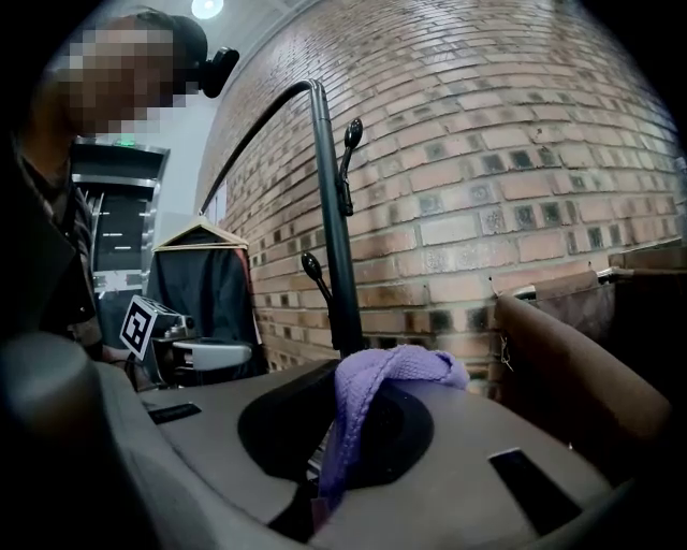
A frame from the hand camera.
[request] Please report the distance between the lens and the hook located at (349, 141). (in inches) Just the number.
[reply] 5.9
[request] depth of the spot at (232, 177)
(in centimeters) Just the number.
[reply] 86.7
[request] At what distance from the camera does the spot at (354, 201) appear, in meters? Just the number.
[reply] 0.403
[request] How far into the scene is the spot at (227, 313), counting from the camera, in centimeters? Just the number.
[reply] 59.6
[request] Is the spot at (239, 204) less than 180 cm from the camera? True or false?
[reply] True.
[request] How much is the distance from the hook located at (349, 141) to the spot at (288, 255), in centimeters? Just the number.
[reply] 45.9
